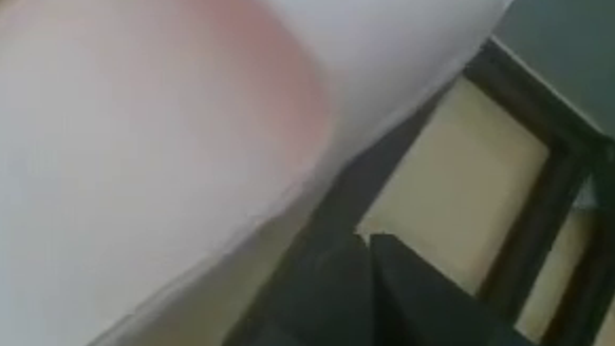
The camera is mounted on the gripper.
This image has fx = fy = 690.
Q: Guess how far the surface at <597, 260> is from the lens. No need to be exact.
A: 42 centimetres
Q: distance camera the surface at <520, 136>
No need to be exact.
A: 42 centimetres
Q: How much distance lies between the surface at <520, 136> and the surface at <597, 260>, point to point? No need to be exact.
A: 9 centimetres
